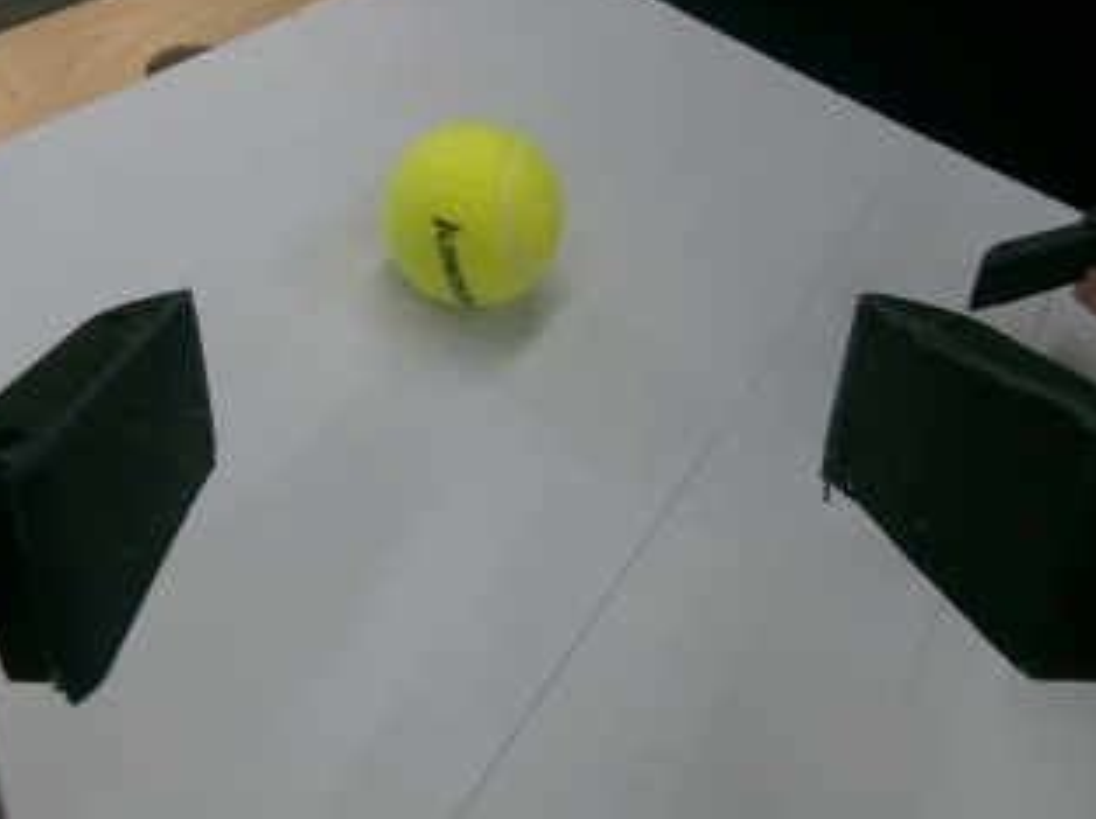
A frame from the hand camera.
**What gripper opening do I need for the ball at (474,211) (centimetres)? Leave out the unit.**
6.2

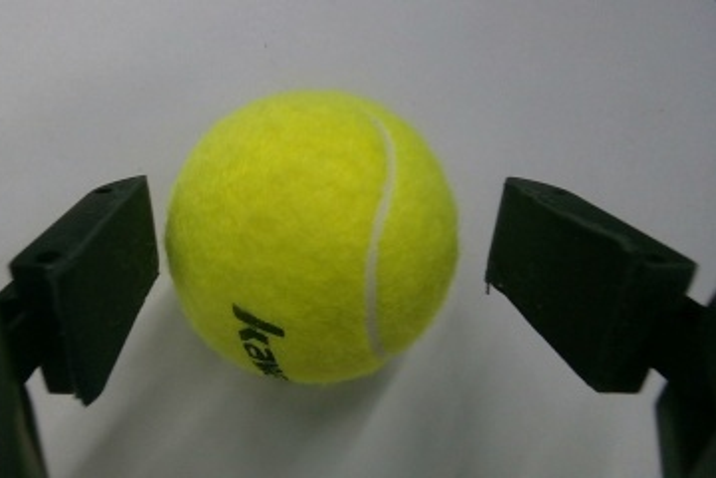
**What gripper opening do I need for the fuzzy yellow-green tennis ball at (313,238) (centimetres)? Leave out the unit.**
5.2

